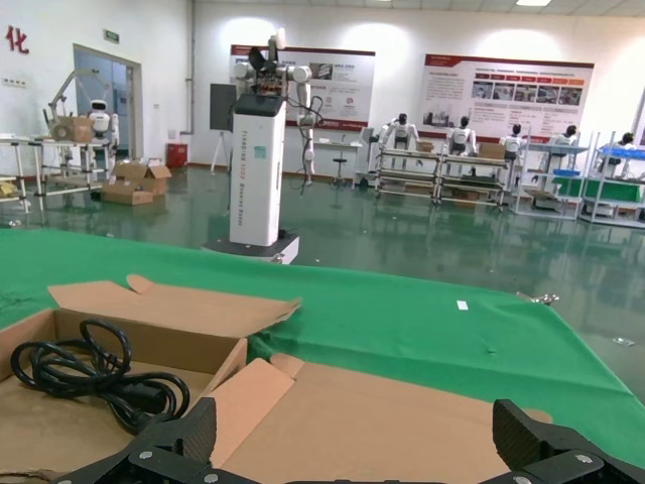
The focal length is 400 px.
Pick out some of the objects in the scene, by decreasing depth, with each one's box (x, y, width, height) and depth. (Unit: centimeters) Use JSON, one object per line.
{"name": "red box", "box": [166, 143, 21, 25], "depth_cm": 679.8}
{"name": "wall poster", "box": [230, 45, 145, 86], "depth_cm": 652.7}
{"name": "white robot", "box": [380, 113, 39, 56], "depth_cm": 635.8}
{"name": "white robot", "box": [443, 116, 35, 40], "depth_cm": 631.1}
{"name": "wall poster", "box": [416, 54, 178, 88], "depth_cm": 618.6}
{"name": "brown cardboard box", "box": [479, 142, 26, 18], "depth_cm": 618.2}
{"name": "white robot", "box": [500, 124, 27, 66], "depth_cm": 599.1}
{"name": "metal shelf rack", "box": [511, 133, 80, 87], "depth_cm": 599.0}
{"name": "green exit sign", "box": [104, 29, 16, 15], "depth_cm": 554.4}
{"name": "brown cardboard box", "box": [145, 165, 26, 31], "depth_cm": 498.8}
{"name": "brown cardboard box", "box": [102, 163, 52, 43], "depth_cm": 461.2}
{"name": "brown cardboard box", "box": [51, 117, 43, 26], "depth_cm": 431.5}
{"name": "metal shelf rack", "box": [0, 138, 34, 76], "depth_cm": 373.6}
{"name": "white robot", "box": [205, 30, 114, 233], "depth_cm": 242.0}
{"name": "open cardboard box", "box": [0, 275, 299, 197], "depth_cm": 45.0}
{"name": "black power cable", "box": [10, 320, 179, 114], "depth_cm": 43.7}
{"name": "brown cardboard box", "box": [212, 355, 296, 129], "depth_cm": 36.9}

